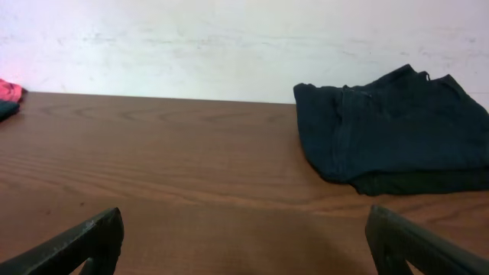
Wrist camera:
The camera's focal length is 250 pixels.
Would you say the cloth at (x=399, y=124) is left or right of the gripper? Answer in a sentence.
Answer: Relative to the end effector, the cloth at (x=399, y=124) falls on the right.
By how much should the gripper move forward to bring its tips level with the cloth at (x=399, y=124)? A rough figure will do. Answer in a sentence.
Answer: Along the gripper's pointing direction, the cloth at (x=399, y=124) lies ahead of the fingertips by 12 inches.
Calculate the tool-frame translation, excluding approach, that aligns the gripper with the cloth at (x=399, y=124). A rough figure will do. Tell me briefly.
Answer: Move 10 inches to the right and 3 inches down.
